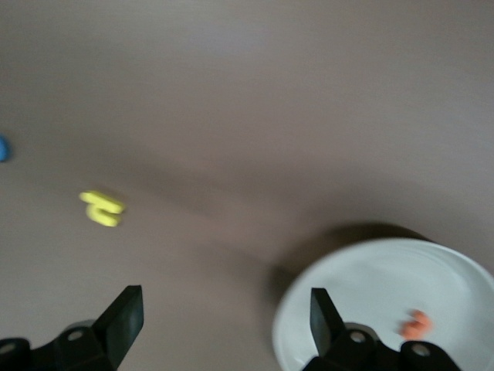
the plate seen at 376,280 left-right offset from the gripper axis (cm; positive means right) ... 12.8
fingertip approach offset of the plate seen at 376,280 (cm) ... 10.1
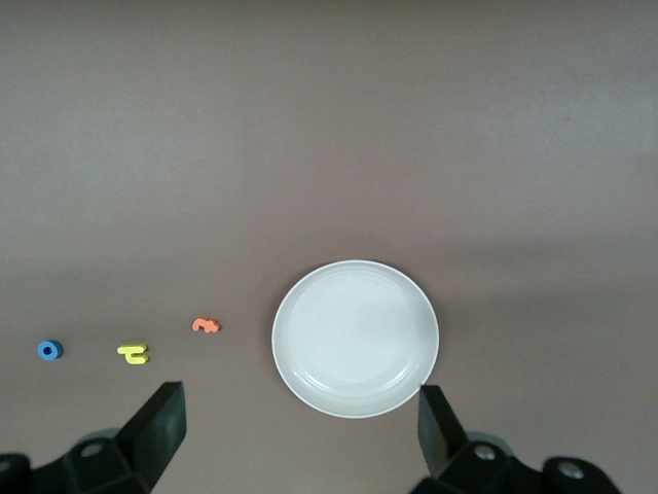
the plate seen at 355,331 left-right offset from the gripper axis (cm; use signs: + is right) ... 4.3
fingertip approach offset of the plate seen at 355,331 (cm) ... 31.9
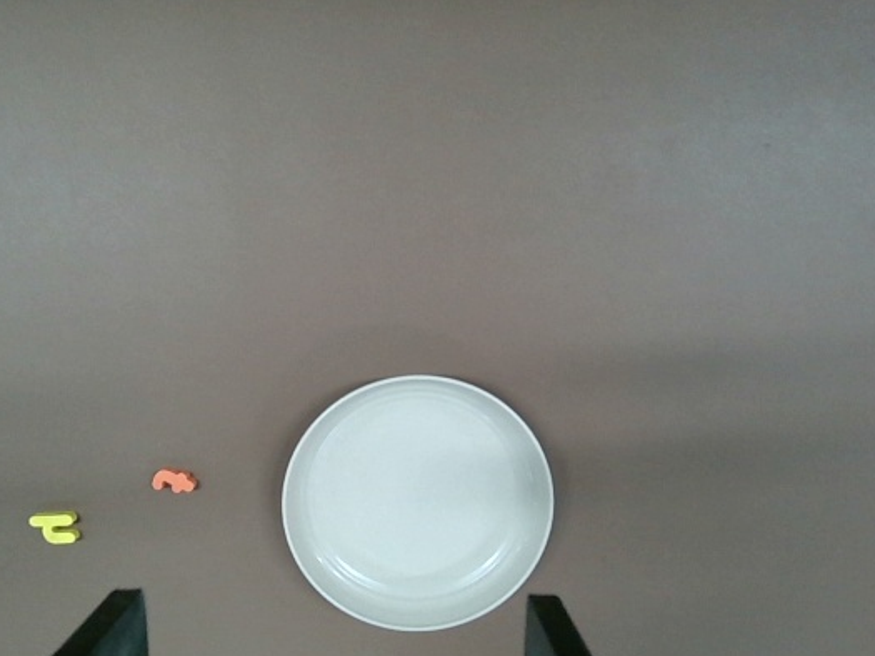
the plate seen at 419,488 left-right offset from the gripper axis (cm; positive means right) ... 4.0
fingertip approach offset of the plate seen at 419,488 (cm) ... 31.9
